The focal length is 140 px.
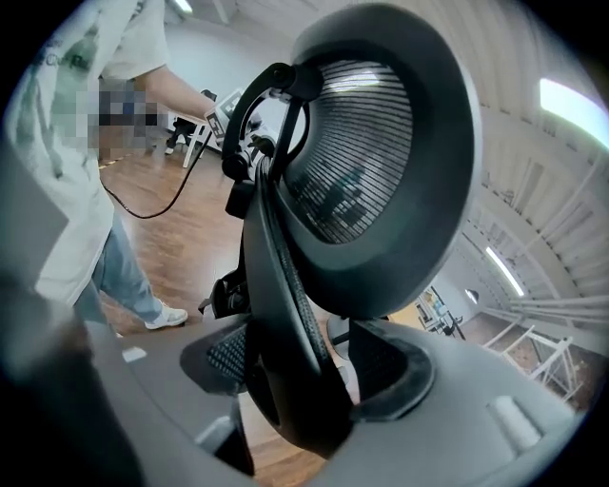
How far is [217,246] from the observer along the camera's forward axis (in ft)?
4.174

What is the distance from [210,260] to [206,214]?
0.645 m

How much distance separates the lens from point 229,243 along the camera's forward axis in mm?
1401

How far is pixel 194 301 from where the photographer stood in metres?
0.828

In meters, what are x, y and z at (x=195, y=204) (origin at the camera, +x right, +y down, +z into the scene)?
(-1.302, -0.466, 1.424)

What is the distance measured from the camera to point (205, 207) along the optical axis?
58.66 inches

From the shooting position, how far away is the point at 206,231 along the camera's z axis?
129.8 cm

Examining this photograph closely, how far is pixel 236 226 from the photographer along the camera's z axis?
5.353 feet

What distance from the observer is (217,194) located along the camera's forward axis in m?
1.794

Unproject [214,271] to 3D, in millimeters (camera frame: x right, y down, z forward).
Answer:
(-770, 237, 1085)

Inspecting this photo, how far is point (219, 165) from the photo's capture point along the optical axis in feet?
7.929

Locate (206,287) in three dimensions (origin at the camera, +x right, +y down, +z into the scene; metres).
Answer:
(-0.763, 0.338, 0.947)

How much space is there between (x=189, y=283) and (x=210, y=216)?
0.875 meters

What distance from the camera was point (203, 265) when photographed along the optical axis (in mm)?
1050
